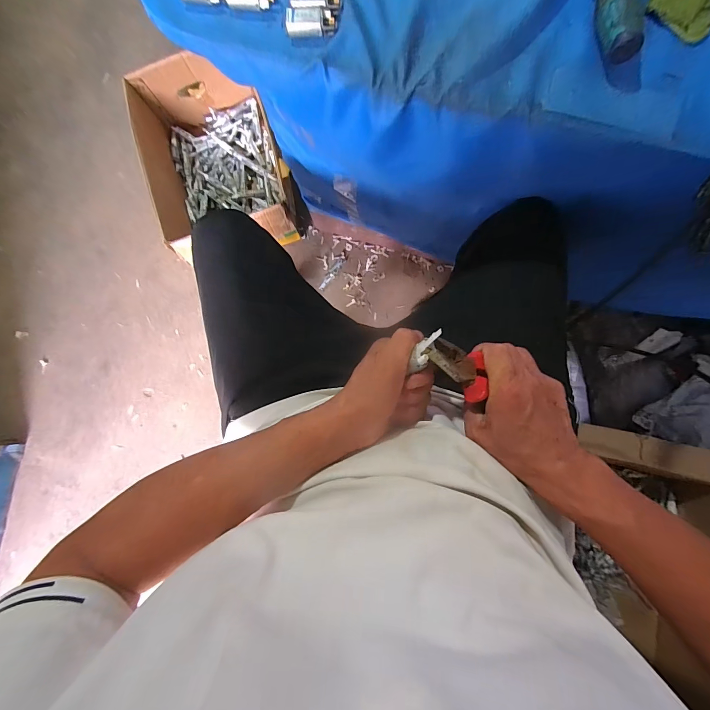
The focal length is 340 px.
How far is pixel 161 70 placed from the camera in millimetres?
823

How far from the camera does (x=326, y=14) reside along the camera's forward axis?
31.5cm

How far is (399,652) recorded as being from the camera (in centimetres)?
17.9

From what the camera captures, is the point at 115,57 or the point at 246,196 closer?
the point at 246,196

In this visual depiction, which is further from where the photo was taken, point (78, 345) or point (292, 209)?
point (78, 345)

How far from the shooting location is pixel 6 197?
104.0cm

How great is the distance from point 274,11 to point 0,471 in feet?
4.114

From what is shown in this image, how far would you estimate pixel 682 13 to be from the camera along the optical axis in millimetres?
295

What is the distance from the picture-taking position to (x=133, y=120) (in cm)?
79.6

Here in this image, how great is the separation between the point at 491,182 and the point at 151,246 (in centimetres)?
95.9

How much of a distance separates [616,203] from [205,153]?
99.2 centimetres

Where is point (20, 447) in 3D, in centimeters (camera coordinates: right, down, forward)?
(-94.6, 26.1, 96.6)

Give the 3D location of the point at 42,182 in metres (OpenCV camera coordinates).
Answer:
(-0.952, -0.526, 1.042)

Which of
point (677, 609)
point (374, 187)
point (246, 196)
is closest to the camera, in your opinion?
point (677, 609)

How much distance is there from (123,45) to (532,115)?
54.82 inches

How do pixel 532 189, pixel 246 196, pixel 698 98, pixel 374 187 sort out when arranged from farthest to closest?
pixel 246 196, pixel 374 187, pixel 532 189, pixel 698 98

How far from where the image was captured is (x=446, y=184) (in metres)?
0.460

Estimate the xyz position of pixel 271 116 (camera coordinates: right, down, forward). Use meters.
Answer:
(-0.131, -0.373, 0.535)

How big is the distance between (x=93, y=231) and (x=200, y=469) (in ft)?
3.450

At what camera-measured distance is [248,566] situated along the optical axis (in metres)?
0.220

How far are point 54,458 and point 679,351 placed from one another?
5.289 feet

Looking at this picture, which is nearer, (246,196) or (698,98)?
(698,98)

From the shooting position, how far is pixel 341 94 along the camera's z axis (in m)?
0.341
